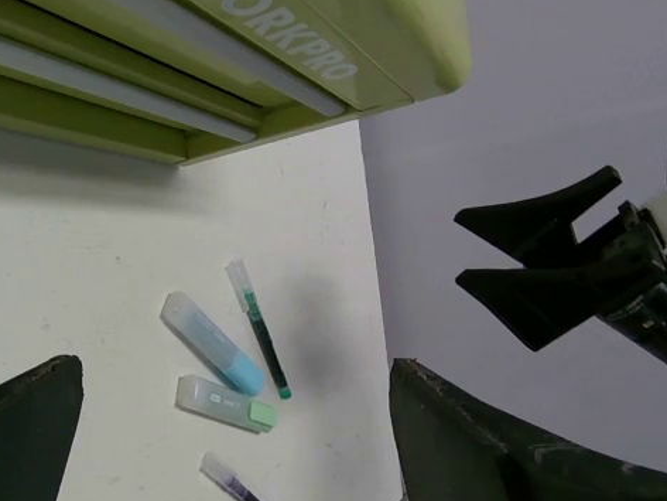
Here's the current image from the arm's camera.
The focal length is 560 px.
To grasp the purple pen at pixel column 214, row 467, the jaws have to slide left.
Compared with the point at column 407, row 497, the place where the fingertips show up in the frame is higher.
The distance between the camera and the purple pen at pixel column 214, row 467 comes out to 41.4 centimetres.
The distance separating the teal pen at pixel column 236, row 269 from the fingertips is 32.0 centimetres.
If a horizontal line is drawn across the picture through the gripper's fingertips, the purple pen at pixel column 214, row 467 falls below it.
